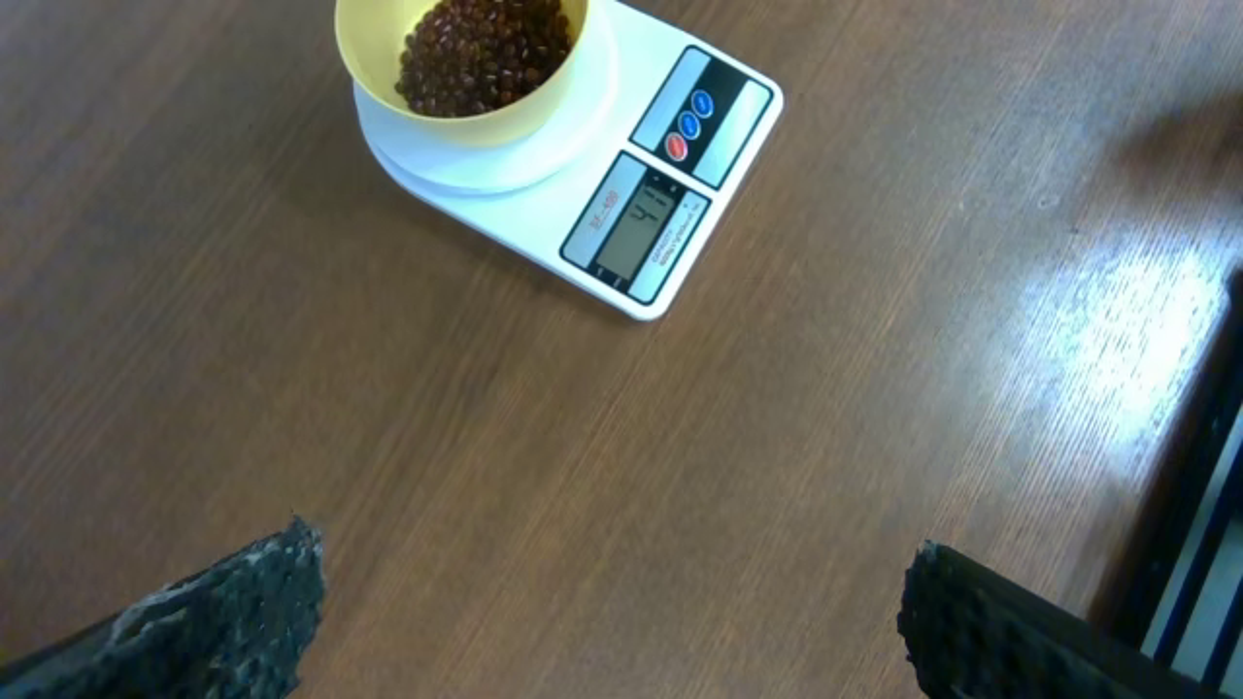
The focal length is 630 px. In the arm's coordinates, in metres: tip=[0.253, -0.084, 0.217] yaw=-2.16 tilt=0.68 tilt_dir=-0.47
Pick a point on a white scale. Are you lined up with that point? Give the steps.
White scale: at (603, 195)
Spot straight below the gripper: (661, 516)
Error right in the image ≈ -0.030 m
Error up in the image ≈ 0.164 m
Image right, in the arm's axes = (cos(yaw), sin(yaw)) = (cos(-2.16), sin(-2.16)) = (-0.556, -0.831)
Image up, in the arm's axes = (-sin(yaw), cos(yaw)) = (0.831, -0.556)
Move = error right × image right + error up × image up = -0.030 × (-0.556, -0.831) + 0.164 × (0.831, -0.556) = (0.153, -0.066) m
New position = tip + move = (0.253, -0.084) + (0.153, -0.066) = (0.406, -0.150) m
Distance to move = √(0.153² + (-0.066)²) = 0.167 m
Lined up (within 0.02 m)? 0.167 ≥ 0.02, so no
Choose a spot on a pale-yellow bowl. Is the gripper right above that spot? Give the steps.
Pale-yellow bowl: at (472, 129)
Spot straight below the gripper: (661, 516)
Error right in the image ≈ -0.082 m
Error up in the image ≈ 0.171 m
Image right, in the arm's axes = (cos(yaw), sin(yaw)) = (cos(-2.16), sin(-2.16)) = (-0.556, -0.831)
Image up, in the arm's axes = (-sin(yaw), cos(yaw)) = (0.831, -0.556)
Move = error right × image right + error up × image up = -0.082 × (-0.556, -0.831) + 0.171 × (0.831, -0.556) = (0.188, -0.027) m
New position = tip + move = (0.253, -0.084) + (0.188, -0.027) = (0.441, -0.111) m
Distance to move = √(0.188² + (-0.027)²) = 0.190 m
Lined up (within 0.02 m)? 0.190 ≥ 0.02, so no
